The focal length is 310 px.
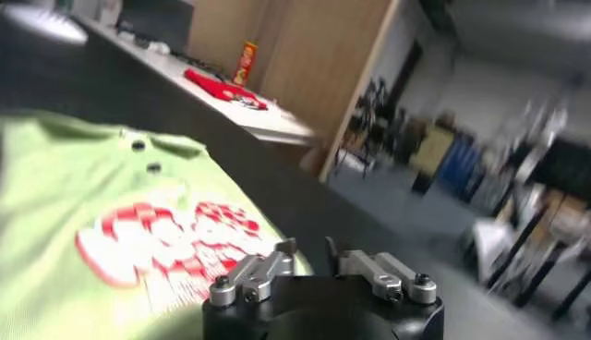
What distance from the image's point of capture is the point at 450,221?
4128 millimetres

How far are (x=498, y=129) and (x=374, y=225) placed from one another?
7.61 metres

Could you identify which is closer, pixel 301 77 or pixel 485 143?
pixel 301 77

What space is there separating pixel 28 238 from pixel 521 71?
8190 mm

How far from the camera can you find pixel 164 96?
0.71 m

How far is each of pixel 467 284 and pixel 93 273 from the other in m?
0.44

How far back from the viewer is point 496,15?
5.61m

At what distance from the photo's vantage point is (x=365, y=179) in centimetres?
437.6

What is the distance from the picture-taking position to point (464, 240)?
3359 mm

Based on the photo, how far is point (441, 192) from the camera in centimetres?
584.8

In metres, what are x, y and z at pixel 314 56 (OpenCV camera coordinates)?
(0.086, -0.584, 1.501)

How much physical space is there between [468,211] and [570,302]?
2.95 metres

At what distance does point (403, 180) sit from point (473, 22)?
143.35 inches

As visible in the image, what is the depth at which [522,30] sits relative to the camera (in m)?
5.67

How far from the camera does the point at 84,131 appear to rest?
319 millimetres

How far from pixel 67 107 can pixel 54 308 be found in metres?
0.38

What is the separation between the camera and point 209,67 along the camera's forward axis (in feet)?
5.24

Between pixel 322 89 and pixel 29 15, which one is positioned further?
pixel 322 89

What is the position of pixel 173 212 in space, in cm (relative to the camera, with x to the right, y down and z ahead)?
(-10.2, 3.1, 25.0)

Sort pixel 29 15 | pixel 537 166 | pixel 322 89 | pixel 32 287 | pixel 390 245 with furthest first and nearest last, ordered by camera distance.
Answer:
pixel 537 166 → pixel 322 89 → pixel 29 15 → pixel 390 245 → pixel 32 287

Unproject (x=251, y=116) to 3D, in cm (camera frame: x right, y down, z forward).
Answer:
(-14.3, -18.4, 96.2)

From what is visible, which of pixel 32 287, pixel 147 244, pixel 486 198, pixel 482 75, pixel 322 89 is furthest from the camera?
pixel 482 75

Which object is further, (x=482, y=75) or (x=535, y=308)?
(x=482, y=75)
